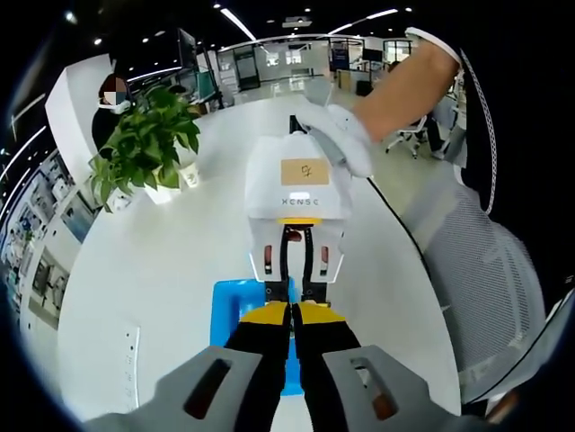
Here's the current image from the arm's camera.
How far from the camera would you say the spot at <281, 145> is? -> Approximately 104mm.
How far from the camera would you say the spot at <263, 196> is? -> Approximately 101mm.
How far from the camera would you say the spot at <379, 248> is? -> Approximately 324mm.
